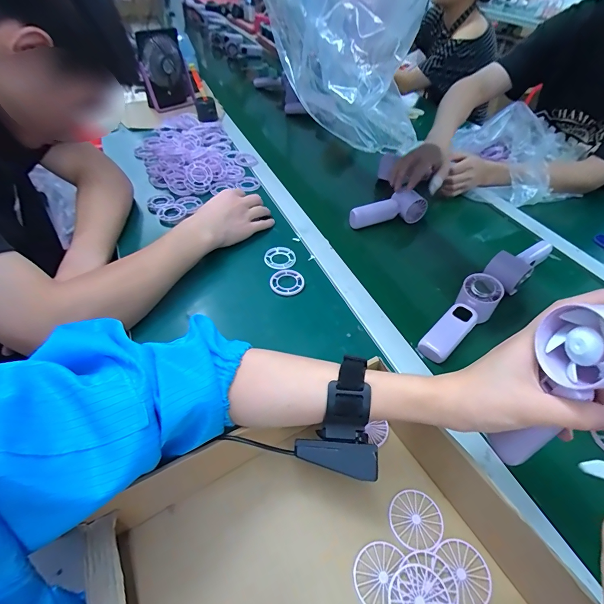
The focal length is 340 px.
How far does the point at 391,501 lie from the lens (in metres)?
0.32

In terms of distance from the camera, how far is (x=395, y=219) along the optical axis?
0.69m

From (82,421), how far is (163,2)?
5.007 feet

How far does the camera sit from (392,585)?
0.28m

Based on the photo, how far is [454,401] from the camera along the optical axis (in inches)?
9.90

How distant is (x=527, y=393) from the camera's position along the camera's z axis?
22.7cm

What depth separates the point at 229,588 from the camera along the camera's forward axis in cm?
28.2

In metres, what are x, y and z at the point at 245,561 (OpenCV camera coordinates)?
(-0.049, 0.228, 0.296)

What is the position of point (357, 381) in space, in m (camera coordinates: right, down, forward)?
(0.046, 0.065, 0.275)

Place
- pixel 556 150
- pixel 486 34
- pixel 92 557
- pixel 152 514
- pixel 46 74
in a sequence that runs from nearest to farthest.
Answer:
pixel 92 557 < pixel 152 514 < pixel 46 74 < pixel 556 150 < pixel 486 34

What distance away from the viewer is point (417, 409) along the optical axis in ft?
0.86

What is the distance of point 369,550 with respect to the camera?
0.968 ft

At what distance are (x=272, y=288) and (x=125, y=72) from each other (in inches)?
19.28

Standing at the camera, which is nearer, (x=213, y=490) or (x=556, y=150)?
(x=213, y=490)

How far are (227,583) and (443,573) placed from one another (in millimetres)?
185

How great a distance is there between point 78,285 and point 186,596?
0.35 m

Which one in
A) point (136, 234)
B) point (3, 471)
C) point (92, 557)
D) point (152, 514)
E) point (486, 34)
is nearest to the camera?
point (3, 471)

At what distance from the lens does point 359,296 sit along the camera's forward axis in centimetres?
52.8

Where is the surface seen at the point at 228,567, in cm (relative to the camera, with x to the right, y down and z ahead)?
(-6.3, 23.2, 29.3)

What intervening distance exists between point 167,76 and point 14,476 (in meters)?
1.13

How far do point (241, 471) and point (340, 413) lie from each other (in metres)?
0.14

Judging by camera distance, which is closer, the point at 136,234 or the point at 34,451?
the point at 34,451

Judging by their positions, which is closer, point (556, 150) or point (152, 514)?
point (152, 514)
